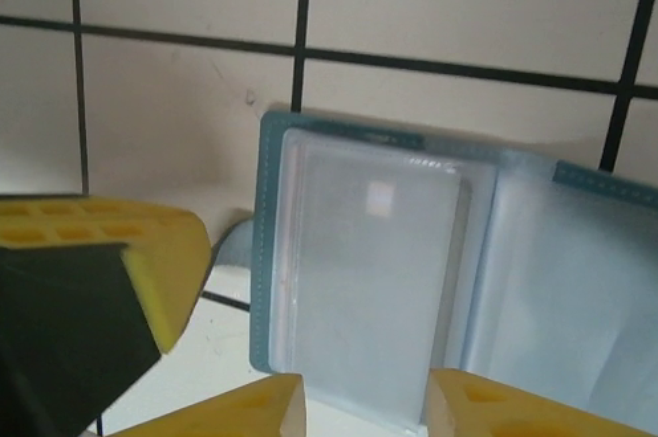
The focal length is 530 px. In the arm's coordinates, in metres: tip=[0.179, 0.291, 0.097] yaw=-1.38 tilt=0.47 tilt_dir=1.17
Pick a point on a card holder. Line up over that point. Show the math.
Card holder: at (606, 294)
Going straight down, the gripper lands at: (464, 260)
Error right in the picture ≈ 0.042 m
Error up in the picture ≈ -0.007 m
Picture right, in the arm's axes = (cos(yaw), sin(yaw)) = (cos(-1.38), sin(-1.38)) = (0.190, -0.982)
Picture up, in the arm's axes = (-sin(yaw), cos(yaw)) = (0.982, 0.190)
Move = error right × picture right + error up × picture up = 0.042 × (0.190, -0.982) + (-0.007) × (0.982, 0.190) = (0.001, -0.043) m
Target = tip + move = (0.179, 0.291) + (0.001, -0.043) = (0.180, 0.248) m
Length of the move = √(0.001² + (-0.043)²) = 0.043 m
Lined up to begin with (within 0.02 m)? 0.043 ≥ 0.02, so no
